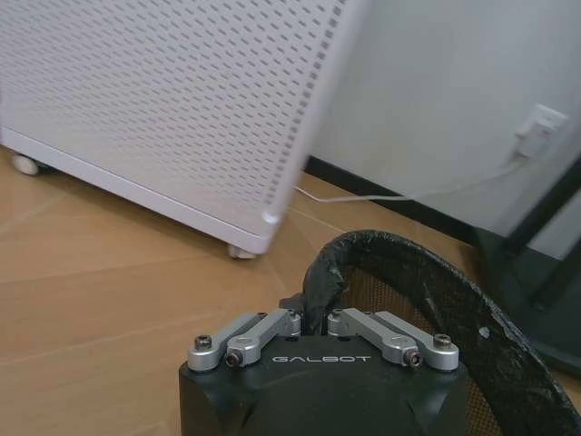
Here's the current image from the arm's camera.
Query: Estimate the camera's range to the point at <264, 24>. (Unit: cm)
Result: 47.1 centimeters.
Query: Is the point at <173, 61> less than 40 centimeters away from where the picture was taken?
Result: Nope
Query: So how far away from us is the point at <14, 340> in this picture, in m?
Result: It's about 0.472 meters away.
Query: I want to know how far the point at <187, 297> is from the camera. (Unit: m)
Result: I'd estimate 0.620 meters.
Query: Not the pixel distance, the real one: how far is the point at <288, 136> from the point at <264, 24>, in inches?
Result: The distance is about 6.1 inches.
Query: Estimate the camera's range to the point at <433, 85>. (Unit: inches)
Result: It's roughly 36.6 inches from the lens.
